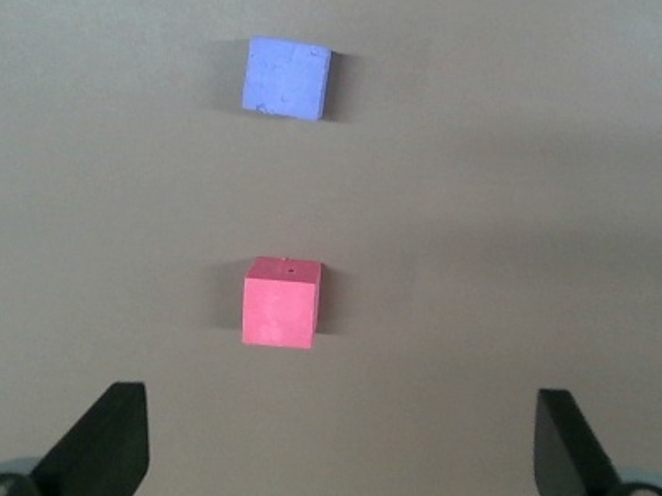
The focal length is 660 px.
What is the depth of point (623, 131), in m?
0.594
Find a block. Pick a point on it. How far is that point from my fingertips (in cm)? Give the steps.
Where the fingertips would meet: at (342, 426), depth ≈ 16.4 cm
Block: at (286, 80), depth ≈ 52.4 cm
Forward = object depth − fingertip depth = 52.4 − 16.4 = 36.0 cm
Right of the fingertips ≈ -6.8 cm
Down from the fingertips ≈ -13.9 cm
Distance = √(forward² + right² + down²) = √(36.0² + (-6.8)² + (-13.9)²) = 39.2 cm
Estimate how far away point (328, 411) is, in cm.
63.4
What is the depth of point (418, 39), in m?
0.578
